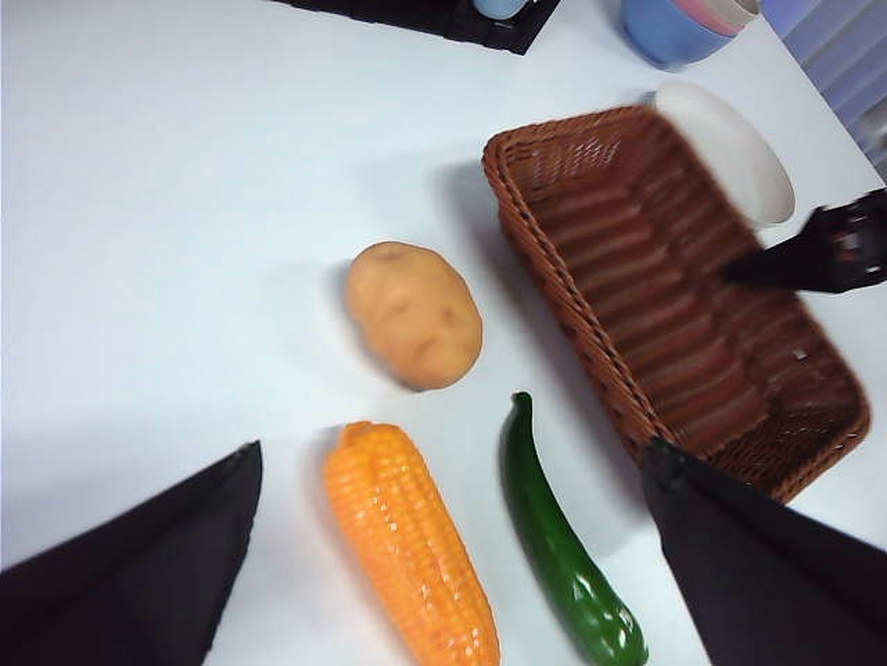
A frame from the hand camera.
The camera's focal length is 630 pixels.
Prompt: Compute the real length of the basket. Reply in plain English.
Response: About 29.0cm, I think.

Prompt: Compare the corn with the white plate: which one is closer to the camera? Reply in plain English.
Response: The corn is closer.

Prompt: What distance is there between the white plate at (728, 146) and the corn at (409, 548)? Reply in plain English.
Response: Approximately 66.2cm.

